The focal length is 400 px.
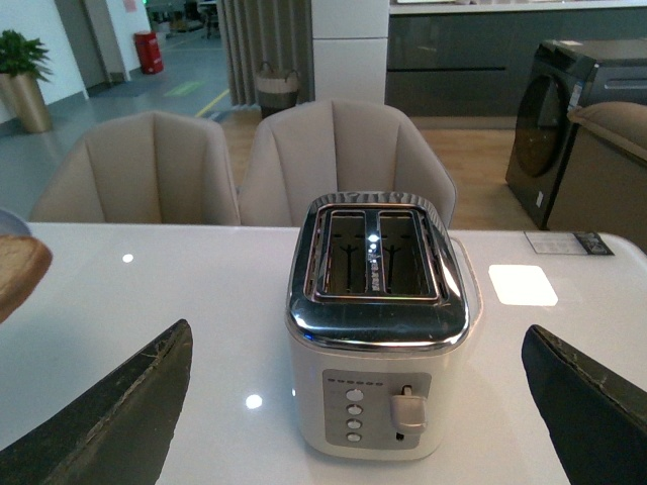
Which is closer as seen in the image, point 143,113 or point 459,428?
point 459,428

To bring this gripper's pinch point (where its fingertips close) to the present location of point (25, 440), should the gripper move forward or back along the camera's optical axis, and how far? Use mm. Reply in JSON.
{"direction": "back", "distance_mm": 38}

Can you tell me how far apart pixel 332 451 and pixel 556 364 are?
351 mm

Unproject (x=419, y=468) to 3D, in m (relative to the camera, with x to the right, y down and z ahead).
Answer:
(0.094, 0.219, 0.395)

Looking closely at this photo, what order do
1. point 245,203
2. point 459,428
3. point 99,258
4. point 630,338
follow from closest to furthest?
point 459,428
point 630,338
point 99,258
point 245,203

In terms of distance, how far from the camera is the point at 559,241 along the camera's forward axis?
73.2 centimetres

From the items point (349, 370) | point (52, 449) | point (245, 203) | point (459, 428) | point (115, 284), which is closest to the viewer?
point (52, 449)

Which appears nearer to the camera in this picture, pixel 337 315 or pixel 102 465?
pixel 102 465

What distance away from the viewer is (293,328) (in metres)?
0.316

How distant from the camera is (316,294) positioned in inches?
13.35

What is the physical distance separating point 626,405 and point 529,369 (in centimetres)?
2.7

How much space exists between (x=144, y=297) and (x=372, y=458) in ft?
1.428

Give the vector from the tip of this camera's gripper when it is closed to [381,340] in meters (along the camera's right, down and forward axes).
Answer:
(0.035, 0.047, 0.198)

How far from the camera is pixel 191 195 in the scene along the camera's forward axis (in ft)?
2.977

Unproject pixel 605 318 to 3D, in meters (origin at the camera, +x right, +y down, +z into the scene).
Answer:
(0.408, 0.104, 0.577)

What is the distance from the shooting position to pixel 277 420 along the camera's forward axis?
44.8 cm

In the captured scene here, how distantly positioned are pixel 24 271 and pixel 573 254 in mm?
778

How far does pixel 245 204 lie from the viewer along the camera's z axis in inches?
33.40

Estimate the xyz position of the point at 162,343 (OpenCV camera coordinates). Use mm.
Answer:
(-35, 21, 87)

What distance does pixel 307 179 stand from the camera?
0.942 m

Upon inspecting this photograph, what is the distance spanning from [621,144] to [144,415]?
1878 mm

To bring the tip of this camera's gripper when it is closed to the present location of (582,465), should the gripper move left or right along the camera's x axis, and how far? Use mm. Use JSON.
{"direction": "right", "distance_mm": 45}

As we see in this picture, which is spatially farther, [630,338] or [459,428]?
[630,338]

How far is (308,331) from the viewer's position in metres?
0.308

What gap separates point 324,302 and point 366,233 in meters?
0.119

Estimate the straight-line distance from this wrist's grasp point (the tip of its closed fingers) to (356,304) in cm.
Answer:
22.6

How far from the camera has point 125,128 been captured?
0.914 metres
